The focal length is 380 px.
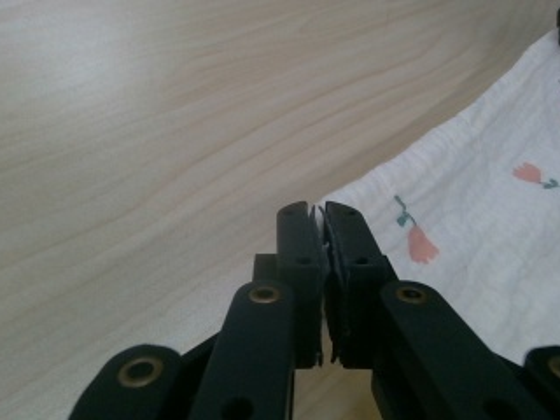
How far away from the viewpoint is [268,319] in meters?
0.065

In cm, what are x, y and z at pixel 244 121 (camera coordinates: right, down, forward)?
(-1.7, -4.2, 18.0)

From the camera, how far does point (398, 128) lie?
0.206m

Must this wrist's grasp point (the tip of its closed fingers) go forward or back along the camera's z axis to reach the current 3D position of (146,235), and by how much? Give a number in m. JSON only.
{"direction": "forward", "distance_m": 0.025}

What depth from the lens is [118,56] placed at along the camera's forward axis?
0.183m

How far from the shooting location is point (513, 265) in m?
0.164

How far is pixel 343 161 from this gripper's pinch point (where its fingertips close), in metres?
0.079

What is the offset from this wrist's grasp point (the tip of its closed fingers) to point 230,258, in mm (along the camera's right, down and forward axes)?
(-29, 11, 28)

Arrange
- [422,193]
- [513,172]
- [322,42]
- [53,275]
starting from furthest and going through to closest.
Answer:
[322,42]
[513,172]
[422,193]
[53,275]

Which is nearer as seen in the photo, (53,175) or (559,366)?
(559,366)

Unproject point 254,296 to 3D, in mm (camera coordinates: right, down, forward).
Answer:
(-5, 17, 73)

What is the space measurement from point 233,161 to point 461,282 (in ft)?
0.344

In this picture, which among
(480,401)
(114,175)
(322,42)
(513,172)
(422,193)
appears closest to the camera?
(480,401)

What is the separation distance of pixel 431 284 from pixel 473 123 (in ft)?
0.368

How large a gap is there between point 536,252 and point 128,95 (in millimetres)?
199

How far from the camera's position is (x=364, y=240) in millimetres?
86

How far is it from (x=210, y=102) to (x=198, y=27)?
60 millimetres

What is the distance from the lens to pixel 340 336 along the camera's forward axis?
81mm

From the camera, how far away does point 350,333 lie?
0.078m

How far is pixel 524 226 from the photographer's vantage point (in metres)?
0.177

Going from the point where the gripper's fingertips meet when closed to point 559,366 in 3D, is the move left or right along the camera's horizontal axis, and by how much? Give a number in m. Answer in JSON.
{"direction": "right", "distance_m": 0.032}

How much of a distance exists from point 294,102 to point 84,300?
0.441 ft

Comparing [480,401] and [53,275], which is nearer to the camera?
[480,401]

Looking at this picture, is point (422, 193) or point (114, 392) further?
point (422, 193)

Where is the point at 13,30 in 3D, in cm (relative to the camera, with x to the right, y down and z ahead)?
(-12.5, -8.4, 17.5)

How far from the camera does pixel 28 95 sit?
158mm

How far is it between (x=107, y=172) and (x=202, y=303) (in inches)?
2.54
